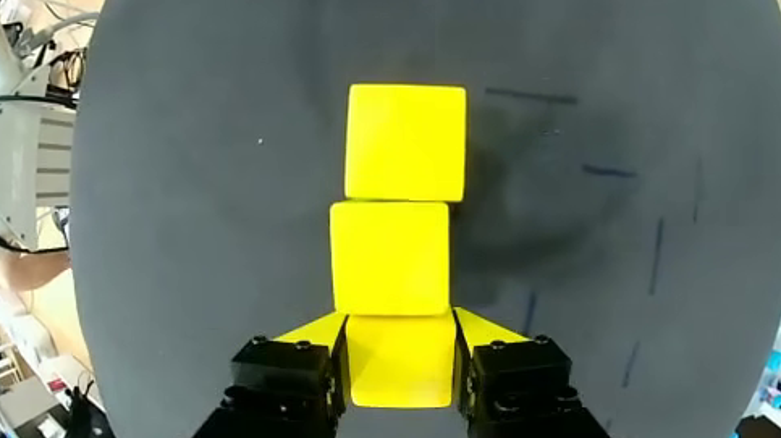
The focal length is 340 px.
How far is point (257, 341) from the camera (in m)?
0.070
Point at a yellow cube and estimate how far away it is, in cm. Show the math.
Position in the image: (408, 128)
Edges: (346, 140), (464, 144)
Span in pixels = √((464 - 346)² + (144 - 140)²) = 118 px
Real span ≈ 3.1 cm
Depth = focal length · real span / span in pixels = 340 · 3.1 / 118 = 8.9 cm
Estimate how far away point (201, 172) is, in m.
0.182
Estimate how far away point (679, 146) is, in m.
0.165
